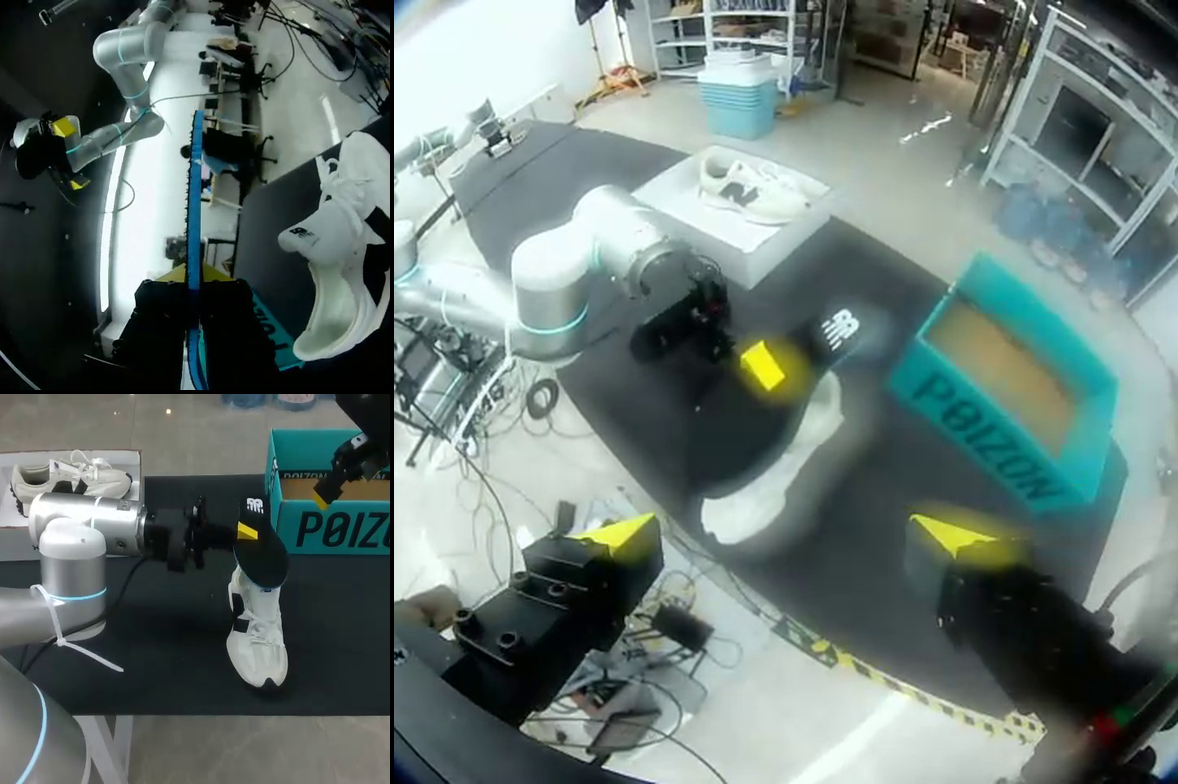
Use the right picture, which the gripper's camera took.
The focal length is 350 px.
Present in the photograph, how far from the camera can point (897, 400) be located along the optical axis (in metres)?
0.582

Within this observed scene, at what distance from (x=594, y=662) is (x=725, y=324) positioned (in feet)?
3.725

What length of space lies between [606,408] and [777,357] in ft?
1.336

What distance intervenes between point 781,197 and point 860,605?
811 mm

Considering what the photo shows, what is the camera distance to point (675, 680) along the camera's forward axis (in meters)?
0.768

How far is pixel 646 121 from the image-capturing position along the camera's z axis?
2.462 meters

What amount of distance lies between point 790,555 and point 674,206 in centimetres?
82.5

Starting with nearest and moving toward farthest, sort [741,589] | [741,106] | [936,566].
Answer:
[936,566] < [741,589] < [741,106]

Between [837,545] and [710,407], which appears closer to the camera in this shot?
[710,407]

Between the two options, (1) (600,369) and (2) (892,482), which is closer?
(2) (892,482)

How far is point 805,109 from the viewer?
2.516 meters

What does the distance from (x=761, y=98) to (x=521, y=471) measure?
2809 millimetres

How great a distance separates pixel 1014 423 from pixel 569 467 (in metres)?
1.521

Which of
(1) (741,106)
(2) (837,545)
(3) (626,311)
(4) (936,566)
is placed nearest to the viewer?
(4) (936,566)

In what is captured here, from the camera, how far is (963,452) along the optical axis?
548 millimetres

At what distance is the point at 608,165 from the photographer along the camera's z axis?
2.839 ft

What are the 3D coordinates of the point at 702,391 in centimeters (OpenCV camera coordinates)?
(-14.4, -0.2, 58.1)

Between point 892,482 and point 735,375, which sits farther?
point 892,482

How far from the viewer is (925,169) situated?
2.139 metres

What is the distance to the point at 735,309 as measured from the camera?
25.31 inches

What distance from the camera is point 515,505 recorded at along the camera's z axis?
3.812 feet

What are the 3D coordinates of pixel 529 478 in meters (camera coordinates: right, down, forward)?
(-1.158, 0.384, 1.213)

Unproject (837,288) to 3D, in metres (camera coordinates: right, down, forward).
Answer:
(0.102, -0.208, 0.666)
